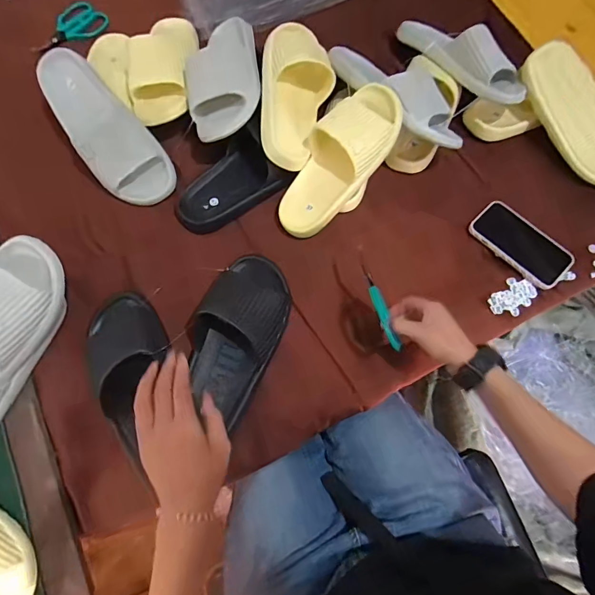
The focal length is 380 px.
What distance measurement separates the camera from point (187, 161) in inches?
24.82

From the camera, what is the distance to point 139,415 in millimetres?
374

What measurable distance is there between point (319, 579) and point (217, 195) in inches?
20.78

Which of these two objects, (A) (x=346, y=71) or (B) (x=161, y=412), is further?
(A) (x=346, y=71)

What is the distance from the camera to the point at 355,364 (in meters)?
0.537

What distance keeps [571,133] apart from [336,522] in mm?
687

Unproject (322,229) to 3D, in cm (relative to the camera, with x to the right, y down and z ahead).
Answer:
(3.9, -10.5, 58.2)

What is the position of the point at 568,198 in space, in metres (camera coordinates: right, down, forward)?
(0.428, -0.156, 0.601)

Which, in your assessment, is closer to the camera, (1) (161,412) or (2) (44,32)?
(1) (161,412)

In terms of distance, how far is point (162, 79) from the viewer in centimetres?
61.5

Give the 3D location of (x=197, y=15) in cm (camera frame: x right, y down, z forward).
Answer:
(-19.6, -55.2, 74.6)

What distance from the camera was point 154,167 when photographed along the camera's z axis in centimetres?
58.1

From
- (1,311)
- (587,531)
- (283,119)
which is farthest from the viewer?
(283,119)

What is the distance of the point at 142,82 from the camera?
60.6 cm

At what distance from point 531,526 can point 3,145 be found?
1.176 meters

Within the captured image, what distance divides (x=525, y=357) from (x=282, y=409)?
63.7 cm

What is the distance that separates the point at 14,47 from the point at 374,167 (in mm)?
698

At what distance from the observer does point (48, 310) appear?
1.590 feet

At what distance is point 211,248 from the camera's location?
0.609 m

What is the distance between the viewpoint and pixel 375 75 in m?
0.602

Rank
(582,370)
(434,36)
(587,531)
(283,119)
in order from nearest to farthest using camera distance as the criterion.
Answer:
(587,531) → (283,119) → (434,36) → (582,370)

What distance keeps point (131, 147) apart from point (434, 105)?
46.4 cm

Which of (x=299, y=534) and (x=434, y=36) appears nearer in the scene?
(x=299, y=534)
